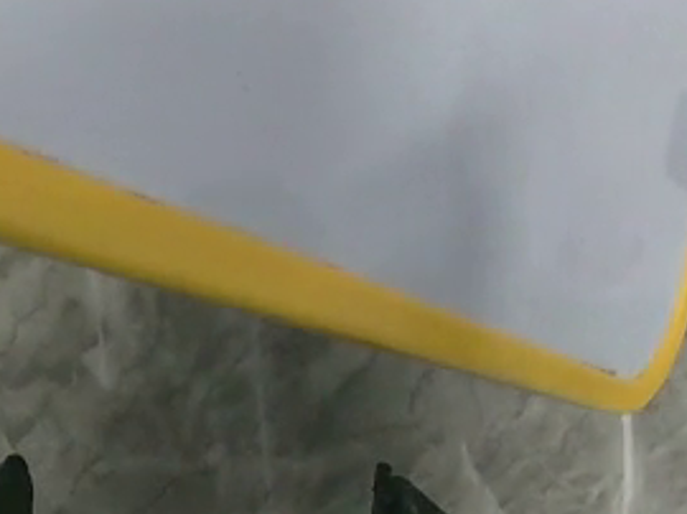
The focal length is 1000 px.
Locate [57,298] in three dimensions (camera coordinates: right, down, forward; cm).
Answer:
(-5.2, 0.8, 17.6)

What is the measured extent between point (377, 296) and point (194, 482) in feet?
0.328

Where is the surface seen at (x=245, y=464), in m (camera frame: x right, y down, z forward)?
(-0.019, 0.040, 0.187)

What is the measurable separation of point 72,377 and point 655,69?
0.109 meters

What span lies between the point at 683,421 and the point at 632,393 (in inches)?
2.58

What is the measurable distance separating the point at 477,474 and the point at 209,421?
5.7 cm

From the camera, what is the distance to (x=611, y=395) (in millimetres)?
156

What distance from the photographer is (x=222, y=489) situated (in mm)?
186

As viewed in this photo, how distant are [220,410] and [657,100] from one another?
0.300 feet

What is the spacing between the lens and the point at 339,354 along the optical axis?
19.4 cm

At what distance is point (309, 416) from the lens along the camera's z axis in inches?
7.56

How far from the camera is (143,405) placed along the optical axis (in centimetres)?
18.1

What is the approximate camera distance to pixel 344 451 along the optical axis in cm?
19.4

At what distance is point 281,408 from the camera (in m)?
0.190

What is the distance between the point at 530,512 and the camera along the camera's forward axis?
0.208 metres

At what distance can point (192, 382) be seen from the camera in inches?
7.25

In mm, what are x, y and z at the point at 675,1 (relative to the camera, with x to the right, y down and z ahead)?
(49, -37, 158)
